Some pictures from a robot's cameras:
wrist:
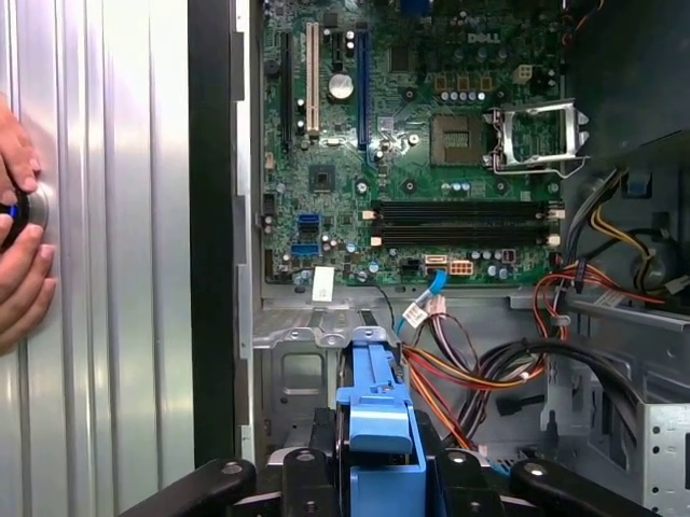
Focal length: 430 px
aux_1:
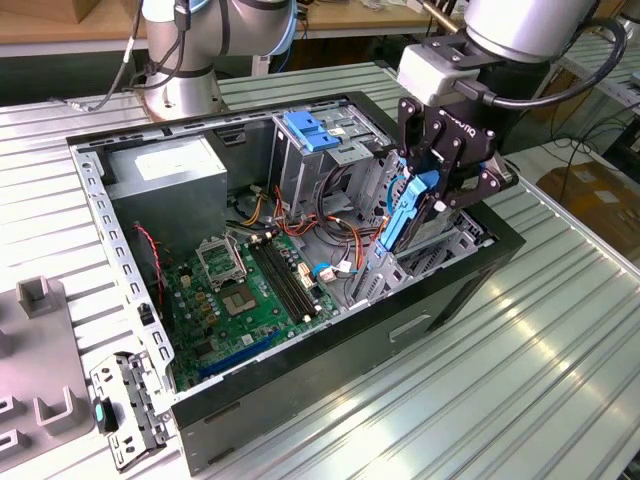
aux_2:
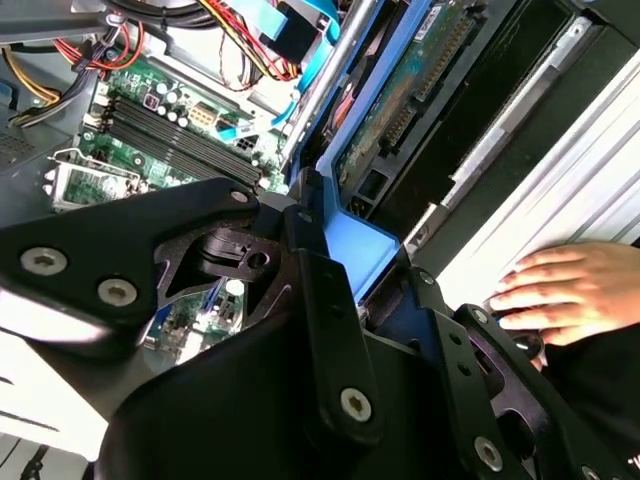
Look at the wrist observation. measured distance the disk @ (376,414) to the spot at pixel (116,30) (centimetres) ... 40
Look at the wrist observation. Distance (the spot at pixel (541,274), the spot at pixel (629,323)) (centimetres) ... 9
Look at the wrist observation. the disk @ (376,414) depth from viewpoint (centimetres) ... 13
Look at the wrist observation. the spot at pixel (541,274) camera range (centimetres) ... 35
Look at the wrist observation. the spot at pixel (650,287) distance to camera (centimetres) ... 36
